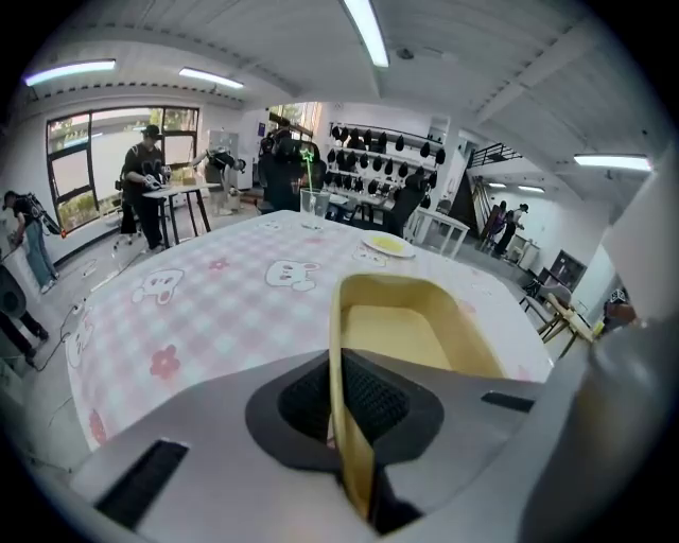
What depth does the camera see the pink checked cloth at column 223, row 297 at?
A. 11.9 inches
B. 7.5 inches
B
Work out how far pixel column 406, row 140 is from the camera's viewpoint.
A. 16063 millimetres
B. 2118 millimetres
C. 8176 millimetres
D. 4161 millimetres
B
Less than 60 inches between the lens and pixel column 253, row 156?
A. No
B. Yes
A
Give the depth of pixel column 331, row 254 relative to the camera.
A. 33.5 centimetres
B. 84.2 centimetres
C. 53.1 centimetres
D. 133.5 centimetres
A
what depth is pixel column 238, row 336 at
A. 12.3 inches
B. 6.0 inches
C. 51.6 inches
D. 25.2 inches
B
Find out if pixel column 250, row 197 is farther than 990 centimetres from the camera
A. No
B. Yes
A
